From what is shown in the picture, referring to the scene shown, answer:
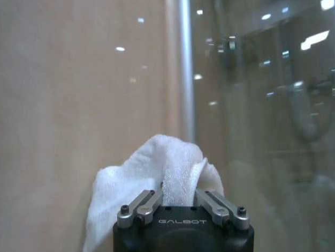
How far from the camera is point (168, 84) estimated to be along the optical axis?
0.446 metres

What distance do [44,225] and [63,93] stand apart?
0.115 metres

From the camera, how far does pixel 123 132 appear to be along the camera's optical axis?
0.973 feet

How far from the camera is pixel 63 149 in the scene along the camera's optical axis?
0.210m

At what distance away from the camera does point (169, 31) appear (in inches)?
19.28

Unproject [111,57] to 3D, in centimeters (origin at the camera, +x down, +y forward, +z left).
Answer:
(-8.6, 29.4, 9.4)

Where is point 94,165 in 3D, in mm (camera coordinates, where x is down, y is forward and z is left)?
(41, 242, 103)

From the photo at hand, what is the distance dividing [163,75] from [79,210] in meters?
0.295

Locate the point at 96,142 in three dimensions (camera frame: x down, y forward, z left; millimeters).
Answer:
(18, 249, 102)

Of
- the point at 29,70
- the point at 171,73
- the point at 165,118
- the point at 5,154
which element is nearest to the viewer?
the point at 5,154

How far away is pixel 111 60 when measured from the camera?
293 millimetres

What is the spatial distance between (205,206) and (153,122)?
247 mm

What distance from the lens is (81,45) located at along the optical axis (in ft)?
0.810

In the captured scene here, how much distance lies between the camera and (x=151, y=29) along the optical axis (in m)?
0.409

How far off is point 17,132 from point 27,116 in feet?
0.052

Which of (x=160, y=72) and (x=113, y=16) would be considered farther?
(x=160, y=72)

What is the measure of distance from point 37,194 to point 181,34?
49.5 cm

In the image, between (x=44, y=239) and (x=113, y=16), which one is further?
(x=113, y=16)

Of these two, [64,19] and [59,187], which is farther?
[64,19]

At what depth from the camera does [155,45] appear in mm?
417

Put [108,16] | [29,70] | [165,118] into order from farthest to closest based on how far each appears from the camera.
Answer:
[165,118] → [108,16] → [29,70]

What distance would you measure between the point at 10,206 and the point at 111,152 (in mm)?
126

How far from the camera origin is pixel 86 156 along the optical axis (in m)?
0.234
